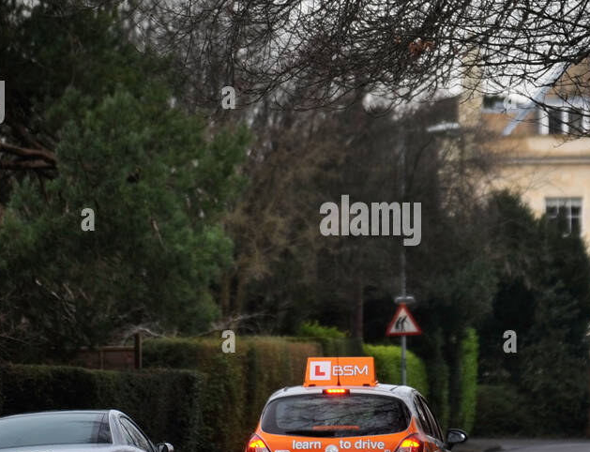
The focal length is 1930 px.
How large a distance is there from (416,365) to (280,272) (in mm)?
5878

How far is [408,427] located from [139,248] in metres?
11.7

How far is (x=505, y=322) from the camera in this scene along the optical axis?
63.1 meters

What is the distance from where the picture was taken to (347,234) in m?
46.9

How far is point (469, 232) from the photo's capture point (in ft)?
172

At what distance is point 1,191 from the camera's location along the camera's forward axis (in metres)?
33.3

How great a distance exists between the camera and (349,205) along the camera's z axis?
4582 cm

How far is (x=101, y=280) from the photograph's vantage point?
28.3 metres

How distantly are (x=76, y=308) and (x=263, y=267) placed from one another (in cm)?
1560

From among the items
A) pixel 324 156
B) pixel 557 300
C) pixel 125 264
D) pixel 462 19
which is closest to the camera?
pixel 462 19

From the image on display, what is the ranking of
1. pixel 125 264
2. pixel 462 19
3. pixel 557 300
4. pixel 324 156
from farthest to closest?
pixel 557 300, pixel 324 156, pixel 125 264, pixel 462 19

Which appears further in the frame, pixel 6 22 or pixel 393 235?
pixel 393 235

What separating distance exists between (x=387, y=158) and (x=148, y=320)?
16858mm

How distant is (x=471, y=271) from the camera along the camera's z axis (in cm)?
5293

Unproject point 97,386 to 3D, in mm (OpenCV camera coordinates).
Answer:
(-2592, 2109, 25319)

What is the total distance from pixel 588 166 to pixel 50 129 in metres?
41.1

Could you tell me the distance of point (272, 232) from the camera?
1763 inches

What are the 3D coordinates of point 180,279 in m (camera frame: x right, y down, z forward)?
(-1.78, 0.84, 29.99)

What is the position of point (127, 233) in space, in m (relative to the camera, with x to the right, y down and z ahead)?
(-2.51, 0.11, 28.91)

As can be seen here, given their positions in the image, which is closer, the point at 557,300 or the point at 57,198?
the point at 57,198

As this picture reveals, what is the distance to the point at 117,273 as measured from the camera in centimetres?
2857

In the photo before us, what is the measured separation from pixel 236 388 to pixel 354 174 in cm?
1537

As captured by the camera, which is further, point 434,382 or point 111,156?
point 434,382
